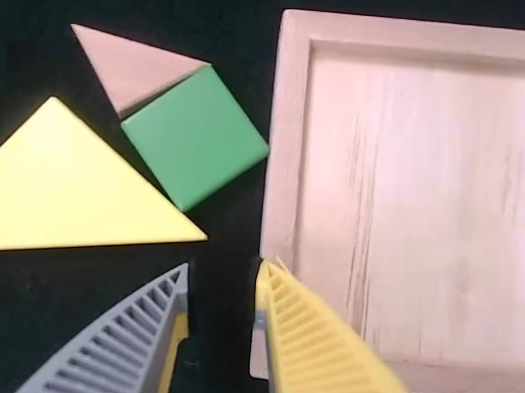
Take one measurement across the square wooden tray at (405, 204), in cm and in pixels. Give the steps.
Actual size ≈ 12.4 cm
Edges: (399, 373), (430, 23)
Size in pixels = √((430 − 399)² + (373 − 23)²) = 351 px
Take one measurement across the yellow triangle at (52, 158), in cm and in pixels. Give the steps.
Actual size ≈ 5.4 cm
Edges: (50, 98), (57, 246)
Size in pixels = √((57 − 50)² + (246 − 98)²) = 148 px
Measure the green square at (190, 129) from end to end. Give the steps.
Actual size ≈ 3.8 cm
Edges: (165, 93), (226, 182)
Size in pixels = √((226 − 165)² + (182 − 93)²) = 108 px
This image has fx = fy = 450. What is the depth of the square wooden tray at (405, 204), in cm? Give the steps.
Distance from the camera = focal length × actual size / size in pixels = 450 × 12.4 / 351 = 15.9 cm
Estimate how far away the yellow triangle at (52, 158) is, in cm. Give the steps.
Distance from the camera = focal length × actual size / size in pixels = 450 × 5.4 / 148 = 16.4 cm
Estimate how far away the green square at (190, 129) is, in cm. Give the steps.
Distance from the camera = focal length × actual size / size in pixels = 450 × 3.8 / 108 = 15.8 cm
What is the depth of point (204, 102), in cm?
15.6
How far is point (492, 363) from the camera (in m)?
0.149
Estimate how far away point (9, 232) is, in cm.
15.6
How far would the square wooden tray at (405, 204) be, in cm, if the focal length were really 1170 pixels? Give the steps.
Distance from the camera = focal length × actual size / size in pixels = 1170 × 12.4 / 351 = 41.3 cm
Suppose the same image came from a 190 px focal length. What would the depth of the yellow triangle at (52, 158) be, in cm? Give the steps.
Distance from the camera = focal length × actual size / size in pixels = 190 × 5.4 / 148 = 6.9 cm
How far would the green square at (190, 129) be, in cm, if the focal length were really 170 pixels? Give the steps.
Distance from the camera = focal length × actual size / size in pixels = 170 × 3.8 / 108 = 6.0 cm
